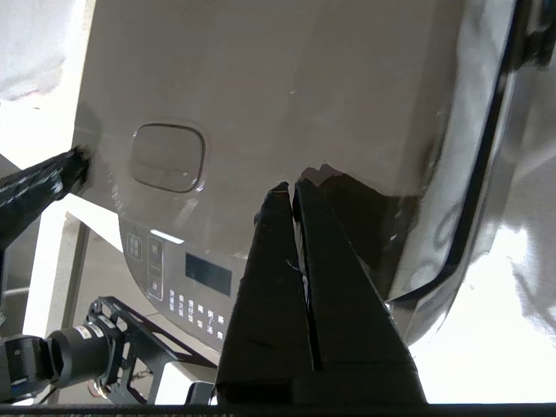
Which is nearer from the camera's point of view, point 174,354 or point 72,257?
point 174,354

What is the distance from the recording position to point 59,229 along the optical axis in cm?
76.5

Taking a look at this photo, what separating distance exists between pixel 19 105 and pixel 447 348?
2.463ft

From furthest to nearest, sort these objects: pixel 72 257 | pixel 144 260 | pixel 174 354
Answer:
pixel 72 257
pixel 174 354
pixel 144 260

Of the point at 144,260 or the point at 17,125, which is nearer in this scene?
the point at 144,260

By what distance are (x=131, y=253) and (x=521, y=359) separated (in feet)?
1.000

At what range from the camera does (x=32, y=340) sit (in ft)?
1.694

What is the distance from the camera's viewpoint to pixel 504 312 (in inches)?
11.54

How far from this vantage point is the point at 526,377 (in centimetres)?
28.4

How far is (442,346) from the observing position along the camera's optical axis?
0.317 m

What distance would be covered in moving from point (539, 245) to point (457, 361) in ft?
0.369

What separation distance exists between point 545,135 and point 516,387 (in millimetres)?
190

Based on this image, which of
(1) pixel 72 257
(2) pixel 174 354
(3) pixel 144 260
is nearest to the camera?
(3) pixel 144 260

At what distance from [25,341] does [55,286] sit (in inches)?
12.44

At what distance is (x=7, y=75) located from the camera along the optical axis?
62.0 centimetres

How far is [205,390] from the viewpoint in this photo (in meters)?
0.482

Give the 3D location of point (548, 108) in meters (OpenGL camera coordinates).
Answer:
(0.196, 0.073, -0.275)

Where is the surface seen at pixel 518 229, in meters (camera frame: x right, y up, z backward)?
(0.183, -0.016, -0.288)

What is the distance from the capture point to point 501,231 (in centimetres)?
29.4

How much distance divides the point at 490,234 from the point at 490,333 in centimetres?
7.9

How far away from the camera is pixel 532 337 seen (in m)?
0.283

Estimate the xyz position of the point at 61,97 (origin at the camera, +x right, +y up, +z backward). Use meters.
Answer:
(-0.403, 0.206, -0.681)
